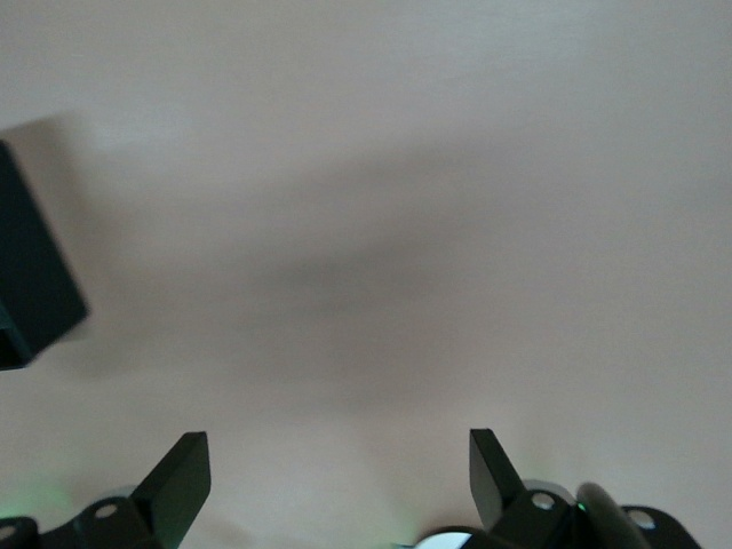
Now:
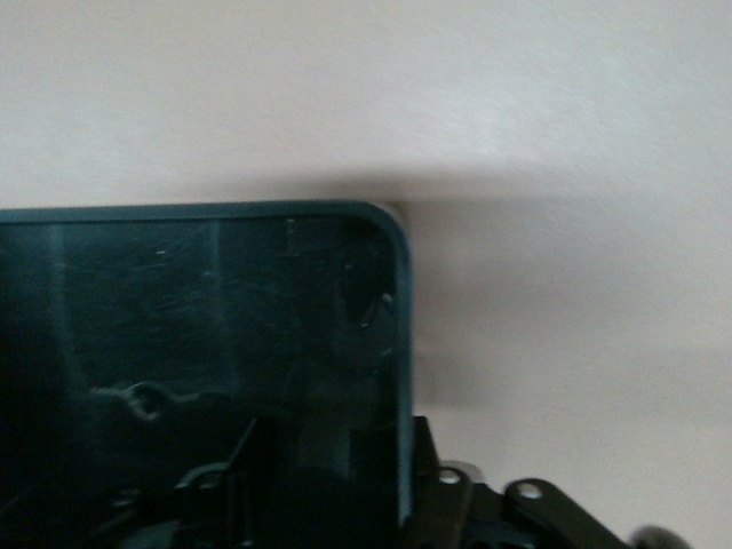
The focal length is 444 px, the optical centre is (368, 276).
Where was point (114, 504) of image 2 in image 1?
on the gripper
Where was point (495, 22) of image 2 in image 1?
out of view
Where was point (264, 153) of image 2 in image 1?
out of view
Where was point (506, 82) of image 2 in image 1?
out of view
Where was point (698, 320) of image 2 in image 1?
out of view
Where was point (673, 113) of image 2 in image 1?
out of view
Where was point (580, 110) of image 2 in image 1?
out of view
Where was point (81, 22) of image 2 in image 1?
out of view
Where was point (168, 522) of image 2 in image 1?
on the gripper
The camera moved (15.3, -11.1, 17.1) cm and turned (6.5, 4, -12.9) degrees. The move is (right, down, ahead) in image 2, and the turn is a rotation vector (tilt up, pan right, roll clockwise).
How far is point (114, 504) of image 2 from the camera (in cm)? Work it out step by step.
Same point in image 1: it moves with the camera, so can't triangulate
Estimated depth ≈ 10.3 cm
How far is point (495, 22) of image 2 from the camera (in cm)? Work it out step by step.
Same point in image 1: out of view, so can't triangulate
Estimated depth ≈ 18.0 cm
